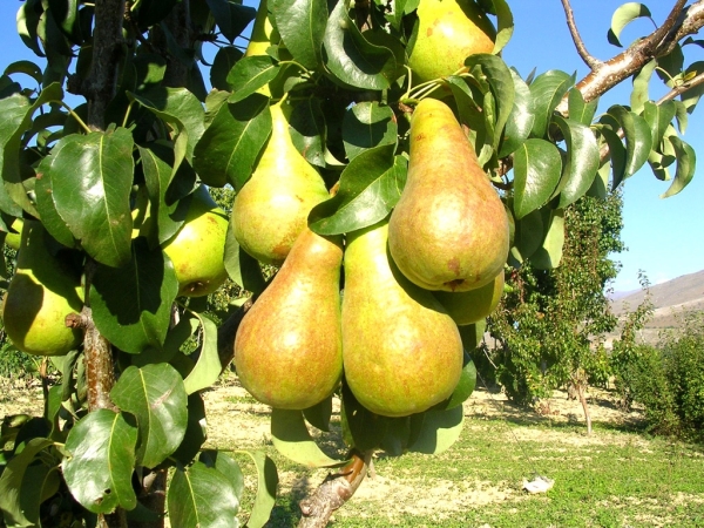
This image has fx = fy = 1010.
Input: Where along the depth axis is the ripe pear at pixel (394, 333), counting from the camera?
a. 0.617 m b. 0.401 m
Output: a.
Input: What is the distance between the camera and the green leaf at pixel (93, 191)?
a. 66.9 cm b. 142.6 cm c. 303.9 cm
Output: a.
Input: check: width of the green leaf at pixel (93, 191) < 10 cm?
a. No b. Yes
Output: b.
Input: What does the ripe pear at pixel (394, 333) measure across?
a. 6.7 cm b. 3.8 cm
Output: a.
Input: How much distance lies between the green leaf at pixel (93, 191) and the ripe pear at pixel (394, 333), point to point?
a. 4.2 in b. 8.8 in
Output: b.
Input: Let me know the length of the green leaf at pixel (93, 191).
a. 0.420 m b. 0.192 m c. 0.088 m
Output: c.
